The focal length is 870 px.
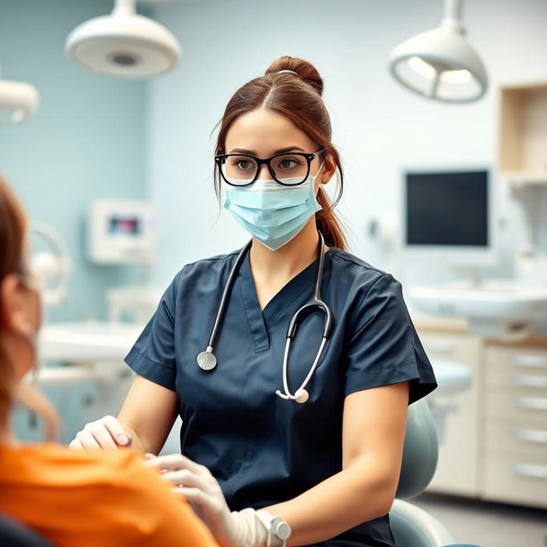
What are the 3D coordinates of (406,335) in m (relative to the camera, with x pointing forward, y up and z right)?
(1.33, -0.09, 0.20)

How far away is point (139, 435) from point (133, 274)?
346cm

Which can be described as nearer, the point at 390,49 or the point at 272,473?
the point at 272,473

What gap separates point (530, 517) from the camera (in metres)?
3.31

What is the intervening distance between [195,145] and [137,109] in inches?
16.3

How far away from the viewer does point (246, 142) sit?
1.38 meters

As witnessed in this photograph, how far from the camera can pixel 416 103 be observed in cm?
400

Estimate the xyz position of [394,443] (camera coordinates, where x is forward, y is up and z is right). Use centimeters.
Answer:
(125, -24, 17)

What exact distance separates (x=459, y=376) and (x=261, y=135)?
5.29 ft

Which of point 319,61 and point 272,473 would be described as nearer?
point 272,473

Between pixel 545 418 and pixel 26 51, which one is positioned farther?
pixel 26 51

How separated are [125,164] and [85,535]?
13.7ft

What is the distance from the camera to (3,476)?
0.67 metres

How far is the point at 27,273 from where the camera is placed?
0.69 metres

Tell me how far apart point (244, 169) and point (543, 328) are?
2.29 m

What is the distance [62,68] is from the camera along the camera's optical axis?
172 inches

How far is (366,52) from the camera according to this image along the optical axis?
415 cm

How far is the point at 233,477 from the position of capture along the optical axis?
4.27 feet

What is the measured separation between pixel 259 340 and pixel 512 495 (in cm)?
225

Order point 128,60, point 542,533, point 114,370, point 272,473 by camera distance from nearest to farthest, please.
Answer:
point 272,473, point 128,60, point 542,533, point 114,370

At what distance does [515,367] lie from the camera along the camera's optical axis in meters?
3.28

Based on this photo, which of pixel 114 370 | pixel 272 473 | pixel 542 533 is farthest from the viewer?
pixel 114 370

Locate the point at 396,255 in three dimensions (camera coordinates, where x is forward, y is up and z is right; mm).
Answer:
(3754, 75, 528)
